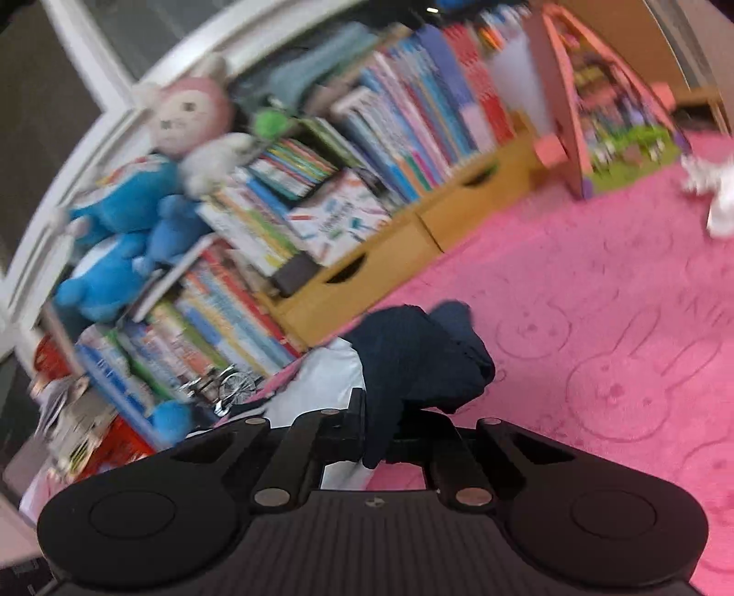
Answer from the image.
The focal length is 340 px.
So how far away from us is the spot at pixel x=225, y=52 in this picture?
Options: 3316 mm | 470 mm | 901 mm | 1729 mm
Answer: 470 mm
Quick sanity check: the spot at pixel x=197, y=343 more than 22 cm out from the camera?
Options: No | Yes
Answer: Yes
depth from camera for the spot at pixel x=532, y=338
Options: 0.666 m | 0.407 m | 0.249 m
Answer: 0.249 m
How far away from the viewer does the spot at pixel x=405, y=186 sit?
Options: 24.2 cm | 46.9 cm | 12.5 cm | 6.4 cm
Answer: 46.9 cm
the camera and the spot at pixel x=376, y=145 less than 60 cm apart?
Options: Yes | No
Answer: Yes
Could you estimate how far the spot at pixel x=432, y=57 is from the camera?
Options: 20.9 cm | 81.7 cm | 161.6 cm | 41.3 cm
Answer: 41.3 cm
